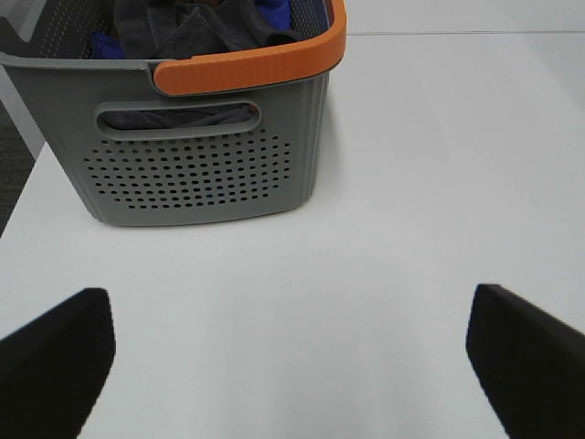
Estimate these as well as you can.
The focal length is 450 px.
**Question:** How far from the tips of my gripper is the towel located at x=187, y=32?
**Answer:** 40.7 centimetres

